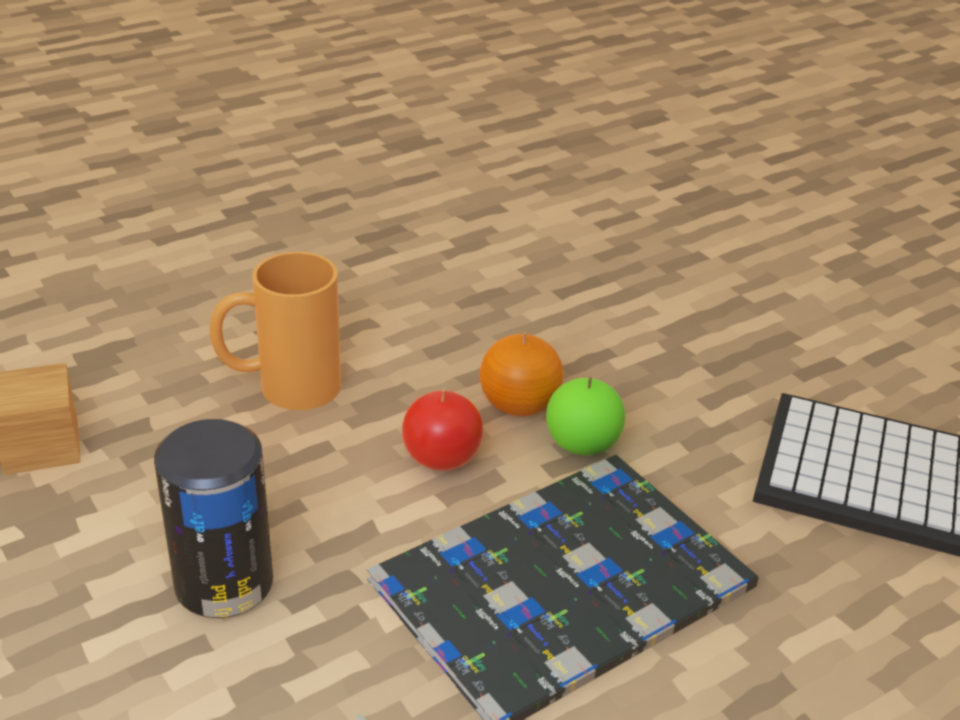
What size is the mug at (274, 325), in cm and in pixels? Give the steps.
Physical size ≈ 12.0 cm
Endpoints: (272, 256), (277, 405)
Apparent size = √((277 − 272)² + (405 − 256)²) = 149 px
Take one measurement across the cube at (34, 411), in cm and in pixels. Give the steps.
Physical size ≈ 7.6 cm
Endpoints: (28, 368), (42, 468)
Apparent size = √((42 − 28)² + (468 − 368)²) = 101 px
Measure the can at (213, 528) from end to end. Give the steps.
Physical size ≈ 13.3 cm
Endpoints: (204, 419), (222, 617)
Apparent size = √((222 − 204)² + (617 − 419)²) = 199 px
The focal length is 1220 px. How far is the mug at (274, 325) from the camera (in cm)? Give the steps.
Distance from the camera = focal length × physical size ÷ apparent size = 1220 × 12.0 ÷ 149 = 98.3 cm
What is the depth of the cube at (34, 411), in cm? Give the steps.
Distance from the camera = focal length × physical size ÷ apparent size = 1220 × 7.6 ÷ 101 = 91.8 cm
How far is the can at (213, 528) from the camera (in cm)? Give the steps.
Distance from the camera = focal length × physical size ÷ apparent size = 1220 × 13.3 ÷ 199 = 81.5 cm
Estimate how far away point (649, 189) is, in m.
1.31
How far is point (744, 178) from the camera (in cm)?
133.6
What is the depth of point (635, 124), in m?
1.44
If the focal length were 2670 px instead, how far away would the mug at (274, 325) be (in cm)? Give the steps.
Distance from the camera = focal length × physical size ÷ apparent size = 2670 × 12.0 ÷ 149 = 215.0 cm
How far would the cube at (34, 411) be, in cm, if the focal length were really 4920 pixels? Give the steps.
Distance from the camera = focal length × physical size ÷ apparent size = 4920 × 7.6 ÷ 101 = 370.2 cm
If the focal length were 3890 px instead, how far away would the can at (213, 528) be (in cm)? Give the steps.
Distance from the camera = focal length × physical size ÷ apparent size = 3890 × 13.3 ÷ 199 = 260.0 cm
